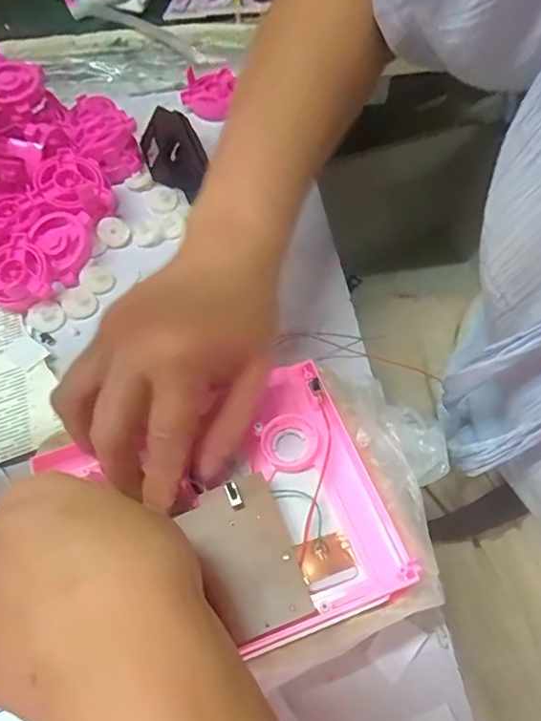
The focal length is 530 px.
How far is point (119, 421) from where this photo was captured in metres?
0.241

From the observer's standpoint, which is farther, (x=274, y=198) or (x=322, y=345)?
(x=322, y=345)

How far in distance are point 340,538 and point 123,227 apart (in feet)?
0.957

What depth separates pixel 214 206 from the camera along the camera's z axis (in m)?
0.284

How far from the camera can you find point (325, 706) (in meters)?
0.247

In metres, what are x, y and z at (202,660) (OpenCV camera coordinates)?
(-0.018, 0.078, 0.132)

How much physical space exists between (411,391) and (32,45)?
48.3 centimetres

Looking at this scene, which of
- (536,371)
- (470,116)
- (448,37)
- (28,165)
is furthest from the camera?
(470,116)

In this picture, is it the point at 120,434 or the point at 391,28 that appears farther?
the point at 391,28

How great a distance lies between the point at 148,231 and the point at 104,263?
0.042 metres

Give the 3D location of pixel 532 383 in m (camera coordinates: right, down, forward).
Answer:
(0.132, 0.013, 0.265)

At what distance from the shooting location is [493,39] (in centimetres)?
28.3

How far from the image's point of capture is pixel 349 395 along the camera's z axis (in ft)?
0.992

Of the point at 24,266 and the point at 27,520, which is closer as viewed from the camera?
the point at 27,520

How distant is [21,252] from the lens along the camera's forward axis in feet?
1.289

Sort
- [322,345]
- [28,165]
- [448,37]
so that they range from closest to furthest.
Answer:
[448,37], [322,345], [28,165]

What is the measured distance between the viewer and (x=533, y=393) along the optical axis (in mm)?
265

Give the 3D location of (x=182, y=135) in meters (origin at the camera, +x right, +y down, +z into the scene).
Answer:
(-0.070, -0.177, 0.448)

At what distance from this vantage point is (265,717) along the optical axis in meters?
0.120

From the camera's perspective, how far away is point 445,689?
0.806 ft

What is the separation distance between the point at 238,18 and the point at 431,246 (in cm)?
54.6

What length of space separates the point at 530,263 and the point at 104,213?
0.305 m

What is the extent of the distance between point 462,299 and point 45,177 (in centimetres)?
34.8
